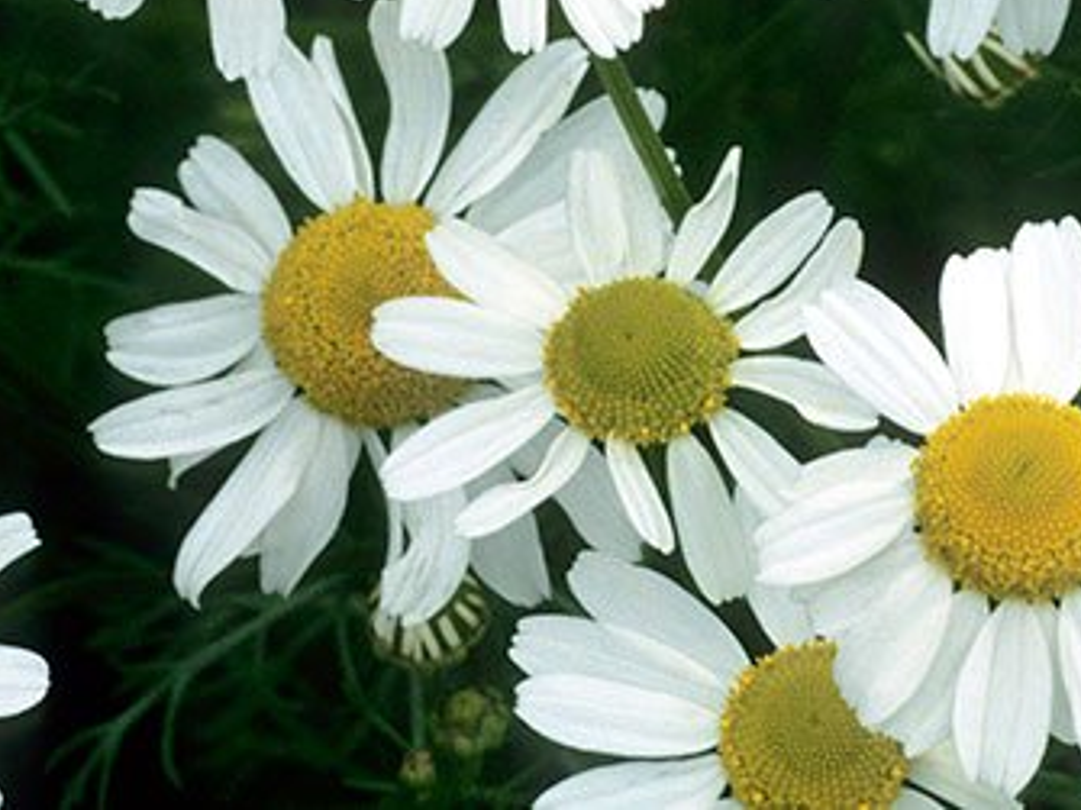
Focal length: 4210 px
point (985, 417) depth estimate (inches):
6.3
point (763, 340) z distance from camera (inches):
6.7
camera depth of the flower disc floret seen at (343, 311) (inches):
6.9
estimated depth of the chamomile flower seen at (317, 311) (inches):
6.9
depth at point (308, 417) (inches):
7.0
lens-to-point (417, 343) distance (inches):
6.6
